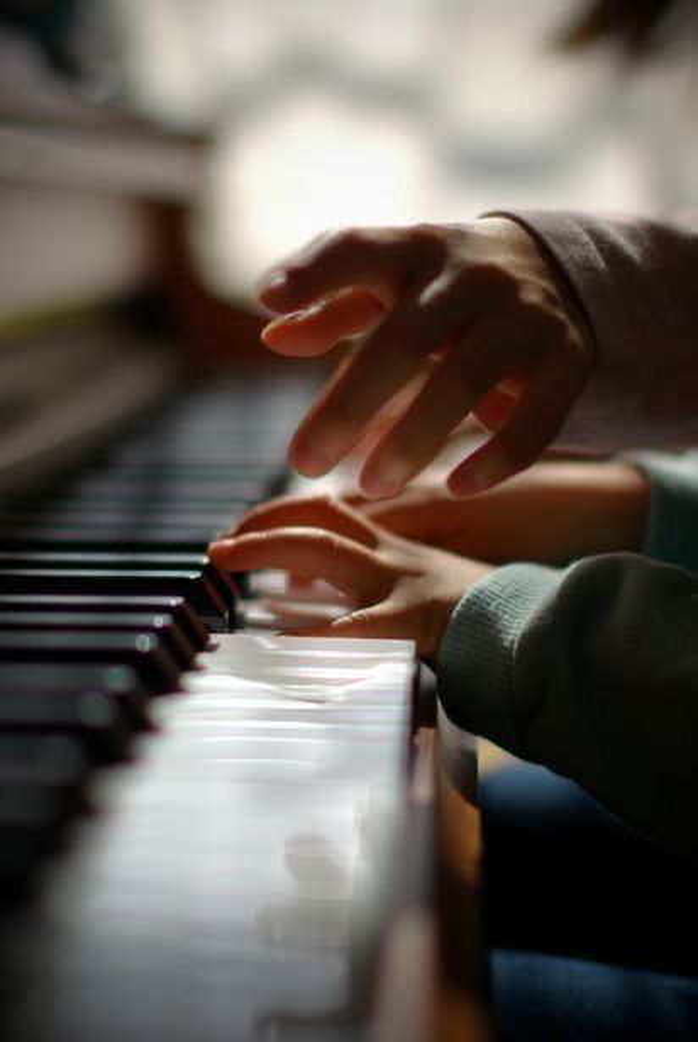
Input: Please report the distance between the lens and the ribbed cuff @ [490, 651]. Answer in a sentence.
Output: From the lens, the ribbed cuff @ [490, 651] is about 700 mm away.
